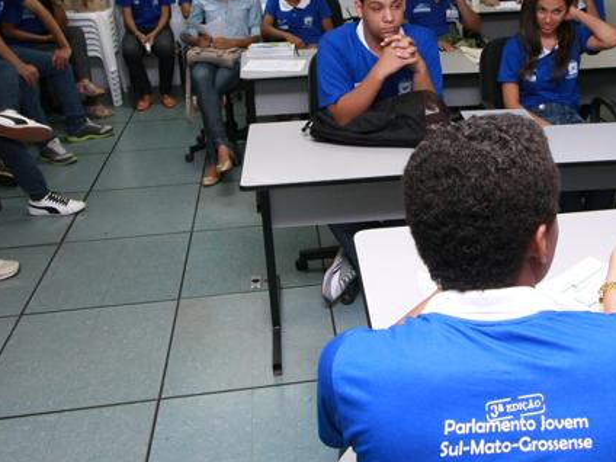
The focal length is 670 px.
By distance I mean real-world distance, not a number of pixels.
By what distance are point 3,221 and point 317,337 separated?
6.64 feet

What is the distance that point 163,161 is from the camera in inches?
171

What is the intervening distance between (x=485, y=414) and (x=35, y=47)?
4777mm

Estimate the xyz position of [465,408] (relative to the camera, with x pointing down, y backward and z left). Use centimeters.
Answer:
(20, -78, -18)

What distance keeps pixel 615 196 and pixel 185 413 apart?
92.8 inches

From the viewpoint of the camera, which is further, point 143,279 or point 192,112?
point 192,112

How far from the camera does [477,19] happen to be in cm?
436

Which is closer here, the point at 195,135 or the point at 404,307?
the point at 404,307

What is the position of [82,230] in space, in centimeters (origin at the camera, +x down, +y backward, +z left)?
(-3, -355, 111)

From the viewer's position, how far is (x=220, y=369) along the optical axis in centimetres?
248

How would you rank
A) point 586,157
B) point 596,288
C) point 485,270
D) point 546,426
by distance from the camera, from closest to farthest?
1. point 546,426
2. point 485,270
3. point 596,288
4. point 586,157

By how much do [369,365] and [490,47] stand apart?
2.44 meters

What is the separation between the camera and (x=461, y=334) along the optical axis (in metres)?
0.83

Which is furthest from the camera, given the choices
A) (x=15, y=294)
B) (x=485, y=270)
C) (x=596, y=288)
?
(x=15, y=294)

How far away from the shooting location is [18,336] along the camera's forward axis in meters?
2.77

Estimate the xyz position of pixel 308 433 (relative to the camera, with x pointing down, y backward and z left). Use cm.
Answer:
(61, -217, -2)

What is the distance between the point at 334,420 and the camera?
3.19 ft

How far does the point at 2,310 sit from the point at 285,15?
102 inches

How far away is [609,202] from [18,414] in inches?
101

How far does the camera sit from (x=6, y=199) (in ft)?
13.1

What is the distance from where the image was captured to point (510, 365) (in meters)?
0.78

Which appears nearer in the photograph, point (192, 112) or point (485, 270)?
point (485, 270)

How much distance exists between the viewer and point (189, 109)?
4.28 meters
